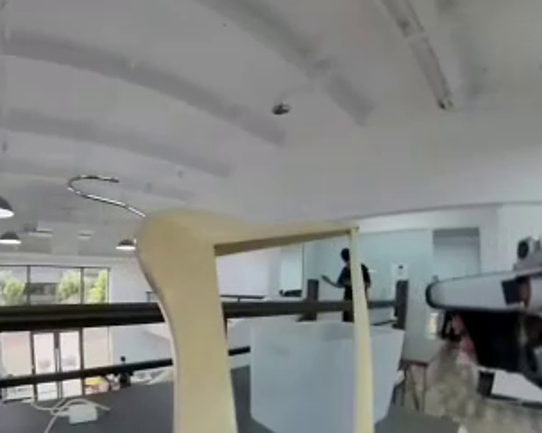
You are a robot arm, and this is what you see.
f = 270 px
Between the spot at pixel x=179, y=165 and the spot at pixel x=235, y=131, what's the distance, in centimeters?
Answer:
139.6 centimeters.
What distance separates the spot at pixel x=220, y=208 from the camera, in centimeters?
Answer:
614.8 centimeters.
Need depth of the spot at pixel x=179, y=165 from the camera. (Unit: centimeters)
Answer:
534.3 centimeters.
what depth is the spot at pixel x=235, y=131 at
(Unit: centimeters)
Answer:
470.6 centimeters.
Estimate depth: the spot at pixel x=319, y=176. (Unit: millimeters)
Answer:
4750 millimeters.
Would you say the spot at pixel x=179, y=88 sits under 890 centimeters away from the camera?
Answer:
Yes.
